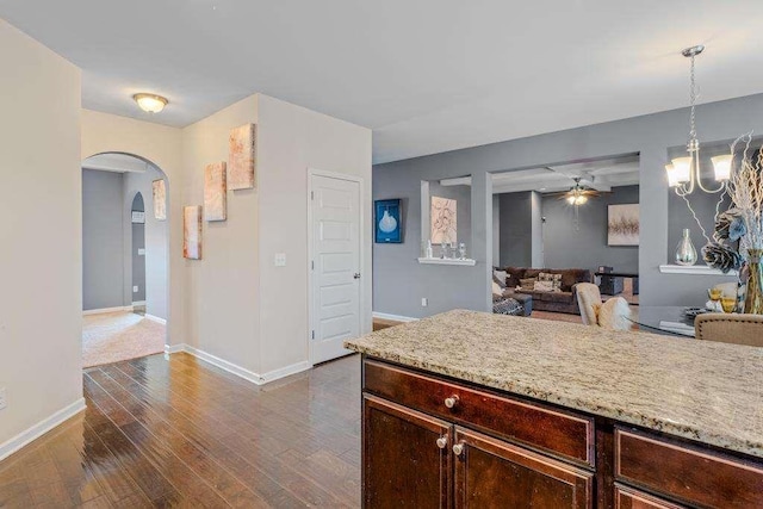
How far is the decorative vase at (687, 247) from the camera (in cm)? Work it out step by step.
Opposite edges: (686, 228), (686, 265)
Physical size ≈ 32.6 cm
Apparent size = 265 - 228 = 37 px
Focal length ≈ 390 px
Distance = focal length * physical size / apparent size = 390 * 32.6 / 37 = 343.6 cm
